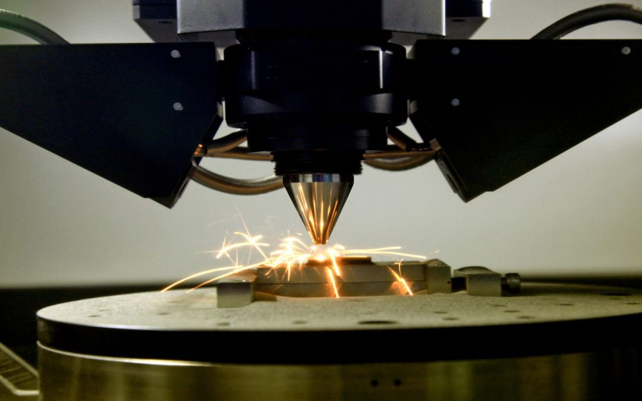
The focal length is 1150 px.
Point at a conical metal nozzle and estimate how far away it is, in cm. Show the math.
Position in the image: (318, 200)
Endpoints: (315, 174), (324, 243)
Apparent size = sqrt((324 - 315)^2 + (243 - 174)^2) = 70 px
True size ≈ 4.7 cm
Distance = focal length * true size / apparent size = 1150 * 4.7 / 70 = 77.2 cm
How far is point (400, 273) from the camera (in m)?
0.784
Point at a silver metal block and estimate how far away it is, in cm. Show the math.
Position in the image: (236, 290)
Endpoints: (216, 304), (255, 275)
Apparent size = sqrt((255 - 216)^2 + (304 - 275)^2) = 49 px
True size ≈ 3.0 cm
Distance = focal length * true size / apparent size = 1150 * 3.0 / 49 = 70.4 cm
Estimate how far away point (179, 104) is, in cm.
74.4
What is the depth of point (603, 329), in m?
0.639
